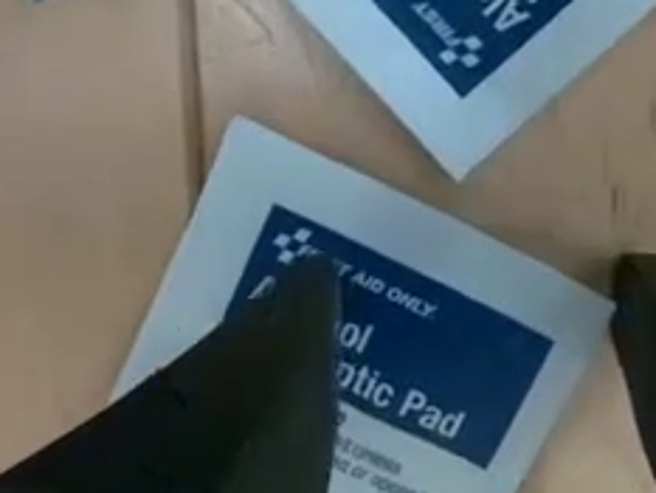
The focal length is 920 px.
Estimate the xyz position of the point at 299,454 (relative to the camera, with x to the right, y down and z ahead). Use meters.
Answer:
(-0.002, 0.018, 0.084)

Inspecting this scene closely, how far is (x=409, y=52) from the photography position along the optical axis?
0.331ft

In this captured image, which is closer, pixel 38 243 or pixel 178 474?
pixel 178 474

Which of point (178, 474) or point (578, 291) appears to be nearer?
point (178, 474)

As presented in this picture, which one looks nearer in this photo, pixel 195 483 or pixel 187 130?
pixel 195 483

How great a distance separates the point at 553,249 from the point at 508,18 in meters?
0.028

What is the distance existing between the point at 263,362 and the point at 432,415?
41 mm

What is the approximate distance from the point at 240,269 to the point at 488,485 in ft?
0.134

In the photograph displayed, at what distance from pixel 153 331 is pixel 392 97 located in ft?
0.138

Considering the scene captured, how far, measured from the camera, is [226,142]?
0.355 feet

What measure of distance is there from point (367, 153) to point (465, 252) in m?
0.016

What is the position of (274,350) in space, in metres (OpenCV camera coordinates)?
(-0.004, 0.009, 0.082)

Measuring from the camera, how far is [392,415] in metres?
0.115

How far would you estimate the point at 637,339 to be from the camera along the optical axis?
0.100m

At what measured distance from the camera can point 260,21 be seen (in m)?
0.105

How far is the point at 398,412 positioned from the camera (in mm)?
115

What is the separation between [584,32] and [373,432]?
55mm

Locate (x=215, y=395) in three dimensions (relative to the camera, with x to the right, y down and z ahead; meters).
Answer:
(-0.008, 0.011, 0.073)

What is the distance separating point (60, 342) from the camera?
4.81 inches

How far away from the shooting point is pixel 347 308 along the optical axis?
0.367ft

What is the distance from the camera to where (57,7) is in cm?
10.9
